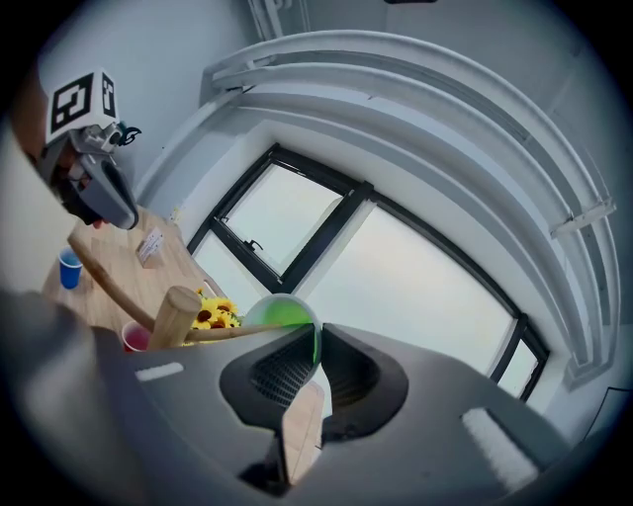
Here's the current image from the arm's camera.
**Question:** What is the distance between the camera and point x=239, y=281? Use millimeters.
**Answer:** 975

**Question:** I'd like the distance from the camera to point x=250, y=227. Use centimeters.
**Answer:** 110.9

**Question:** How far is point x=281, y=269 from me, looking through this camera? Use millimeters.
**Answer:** 973

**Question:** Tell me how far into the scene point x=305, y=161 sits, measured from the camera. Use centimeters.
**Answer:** 109.8

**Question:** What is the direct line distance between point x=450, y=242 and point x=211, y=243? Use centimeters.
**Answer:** 177.1

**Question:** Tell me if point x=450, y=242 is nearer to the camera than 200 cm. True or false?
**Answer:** true

